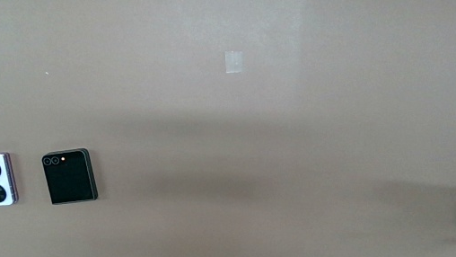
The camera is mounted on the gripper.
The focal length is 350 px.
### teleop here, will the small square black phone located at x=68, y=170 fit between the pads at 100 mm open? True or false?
True.

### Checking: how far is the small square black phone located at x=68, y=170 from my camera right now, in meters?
0.541 m.

